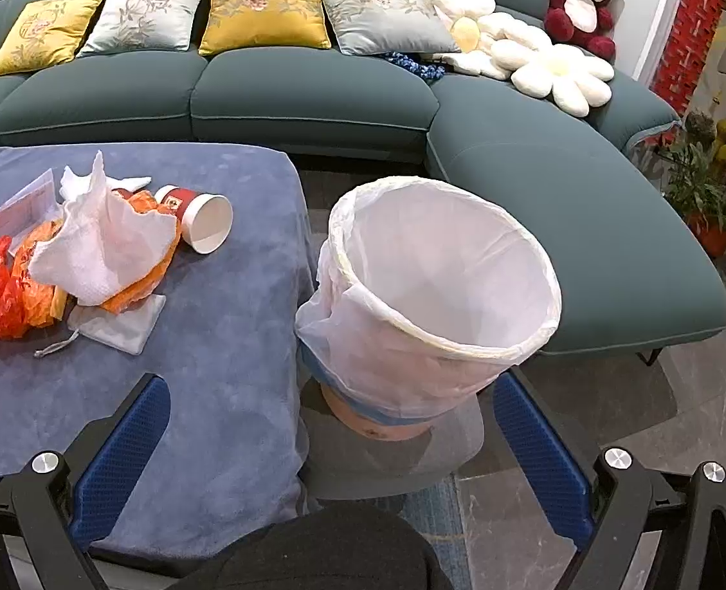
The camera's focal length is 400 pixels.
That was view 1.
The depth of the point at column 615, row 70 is 122.6 cm.
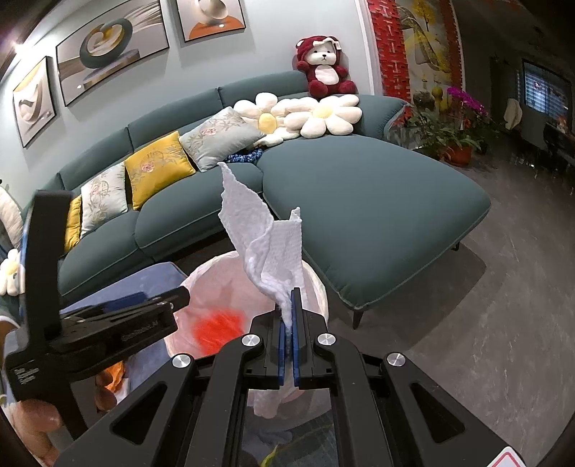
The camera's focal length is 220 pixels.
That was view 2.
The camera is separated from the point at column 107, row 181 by 102.7 cm.
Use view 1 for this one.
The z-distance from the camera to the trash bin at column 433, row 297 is 55.8 cm.
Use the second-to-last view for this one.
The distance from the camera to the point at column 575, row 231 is 71.3 cm.
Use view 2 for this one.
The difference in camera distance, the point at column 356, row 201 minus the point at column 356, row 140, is -40.5 cm.
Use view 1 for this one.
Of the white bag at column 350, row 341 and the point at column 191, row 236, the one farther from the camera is the point at column 191, row 236.
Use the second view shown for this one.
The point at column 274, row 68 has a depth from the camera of 140.7 cm.
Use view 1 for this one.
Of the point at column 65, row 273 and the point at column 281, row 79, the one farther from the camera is the point at column 281, row 79.
